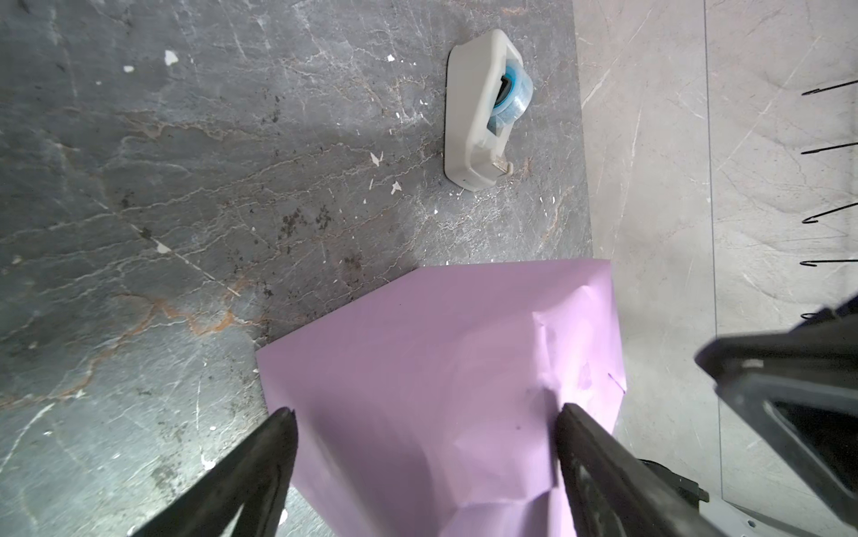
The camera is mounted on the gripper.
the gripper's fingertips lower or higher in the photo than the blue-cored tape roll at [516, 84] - lower
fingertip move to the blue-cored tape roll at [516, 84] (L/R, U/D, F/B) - 0.08 m to the right, 0.09 m up, 0.21 m forward
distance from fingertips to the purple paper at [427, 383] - 0.02 m
